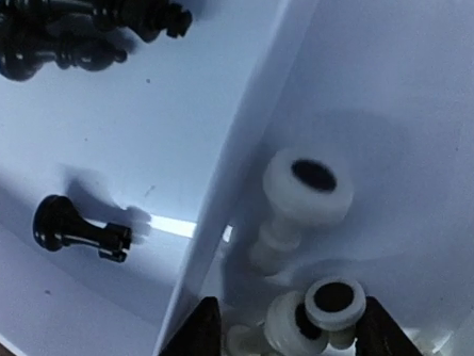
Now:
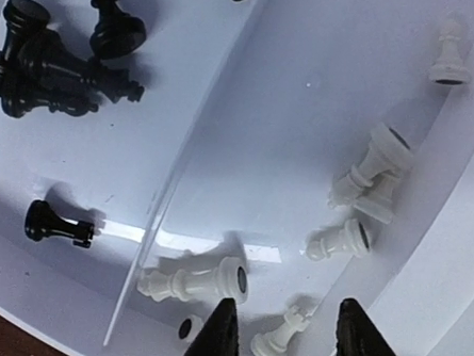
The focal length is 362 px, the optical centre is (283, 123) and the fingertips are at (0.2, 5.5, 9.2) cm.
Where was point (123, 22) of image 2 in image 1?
out of view
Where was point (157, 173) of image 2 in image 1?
[213, 144]
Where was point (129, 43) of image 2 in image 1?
out of view
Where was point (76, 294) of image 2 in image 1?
[110, 320]
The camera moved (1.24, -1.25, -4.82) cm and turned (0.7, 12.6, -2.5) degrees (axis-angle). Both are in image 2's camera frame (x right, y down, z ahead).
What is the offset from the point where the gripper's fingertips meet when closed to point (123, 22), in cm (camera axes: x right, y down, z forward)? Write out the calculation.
Match in image 1: out of view, so can't triangulate
Depth by eye ≈ 10.8 cm
Right of the camera ≈ -5.3 cm
Down from the camera ≈ -3.3 cm
From the fingertips = (right, down, depth) − fingertips = (-5.3, -3.3, 10.8) − (0.2, 5.5, 9.2) = (-5.5, -8.8, 1.6) cm
Would the fingertips close on that exact spot? no
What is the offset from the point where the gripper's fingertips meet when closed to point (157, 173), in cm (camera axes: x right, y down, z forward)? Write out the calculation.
Match in image 1: (213, 144)
Lens distortion: too large to triangulate
Depth by eye ≈ 13.1 cm
Right of the camera ≈ -4.8 cm
Down from the camera ≈ 1.9 cm
From the fingertips = (right, down, depth) − fingertips = (-4.8, 1.9, 13.1) − (0.2, 5.5, 9.2) = (-5.0, -3.6, 3.9) cm
Would the fingertips close on that exact spot? no
